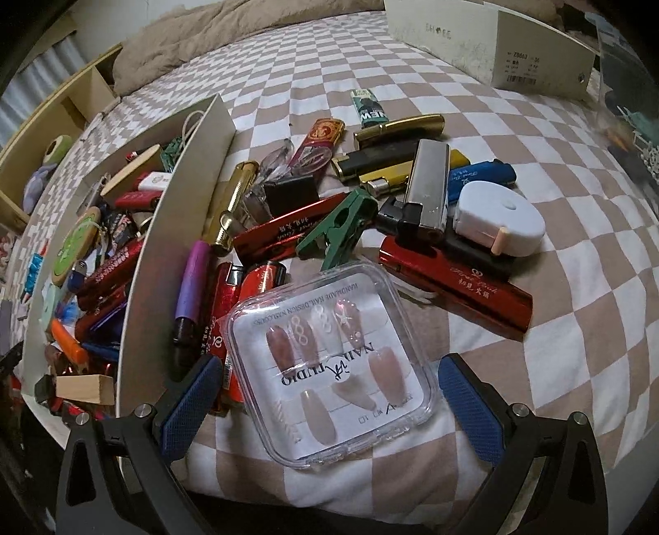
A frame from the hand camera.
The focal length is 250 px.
[request] What distance separates the surface at (215, 148) from the camera?
[reply] 6.9in
[request] Based on this photo, what's the distance between the surface at (547, 308) and the surface at (470, 436)?
[reply] 3.0in
[request] How far is the surface at (344, 86) from me, looking through this camera?
[reply] 8.6in
[request] Depth reading at the surface at (470, 436)?
[reply] 2.7in
[request] Could you figure out which of the surface at (547, 308) and the surface at (161, 186) is farther away?
[reply] The surface at (161, 186)
